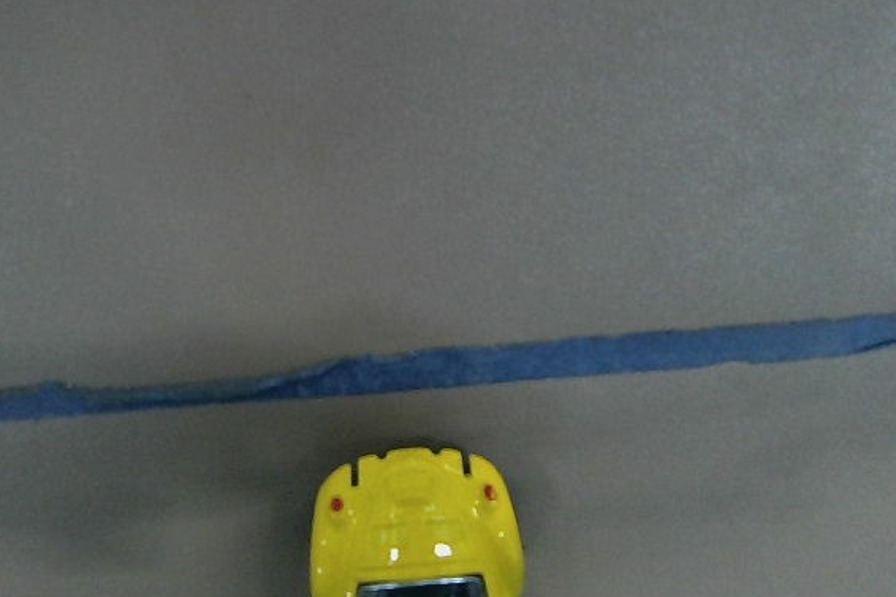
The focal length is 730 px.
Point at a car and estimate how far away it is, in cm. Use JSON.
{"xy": [417, 556], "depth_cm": 14.7}
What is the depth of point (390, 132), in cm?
15.1
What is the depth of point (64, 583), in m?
0.18
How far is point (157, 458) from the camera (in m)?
0.17
